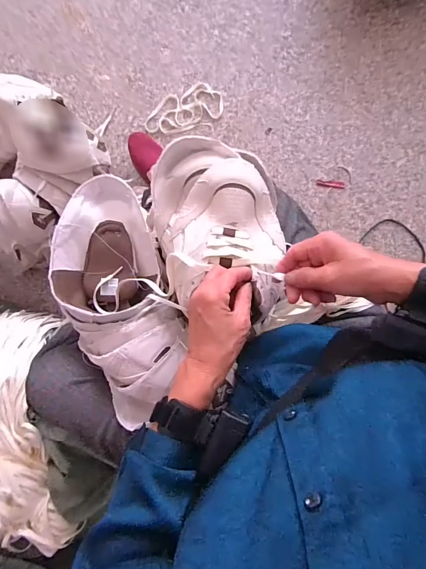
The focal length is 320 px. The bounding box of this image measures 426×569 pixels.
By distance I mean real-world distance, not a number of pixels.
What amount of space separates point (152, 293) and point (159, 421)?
0.593 feet

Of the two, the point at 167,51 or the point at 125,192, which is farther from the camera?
the point at 167,51

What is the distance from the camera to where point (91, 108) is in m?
0.95

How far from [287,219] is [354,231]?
1.474ft

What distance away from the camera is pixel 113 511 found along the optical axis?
0.965ft

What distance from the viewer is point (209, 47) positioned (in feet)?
3.01

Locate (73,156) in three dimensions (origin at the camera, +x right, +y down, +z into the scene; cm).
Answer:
(-30.1, -27.4, 73.3)

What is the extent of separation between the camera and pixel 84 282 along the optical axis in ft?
1.65

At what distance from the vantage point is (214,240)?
398 millimetres

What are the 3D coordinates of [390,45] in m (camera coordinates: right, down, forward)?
(0.467, -0.620, 0.865)

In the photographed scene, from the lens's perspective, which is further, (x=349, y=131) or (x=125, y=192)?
(x=349, y=131)

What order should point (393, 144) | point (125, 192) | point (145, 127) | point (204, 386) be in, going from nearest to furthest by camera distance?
point (204, 386) < point (125, 192) < point (393, 144) < point (145, 127)

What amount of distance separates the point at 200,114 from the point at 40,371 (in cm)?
76.6

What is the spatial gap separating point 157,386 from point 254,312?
0.16m

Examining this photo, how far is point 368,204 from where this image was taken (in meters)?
0.83

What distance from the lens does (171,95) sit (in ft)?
3.04

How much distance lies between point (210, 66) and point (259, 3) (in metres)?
0.20

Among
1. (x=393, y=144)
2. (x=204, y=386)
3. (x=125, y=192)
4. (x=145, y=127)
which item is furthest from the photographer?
(x=145, y=127)

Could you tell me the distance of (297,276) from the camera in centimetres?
36.6

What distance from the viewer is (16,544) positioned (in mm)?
639

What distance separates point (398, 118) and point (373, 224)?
27.5 centimetres

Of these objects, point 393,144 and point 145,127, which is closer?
point 393,144

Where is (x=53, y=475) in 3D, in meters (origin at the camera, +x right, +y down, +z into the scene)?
(-0.301, 0.361, 0.605)
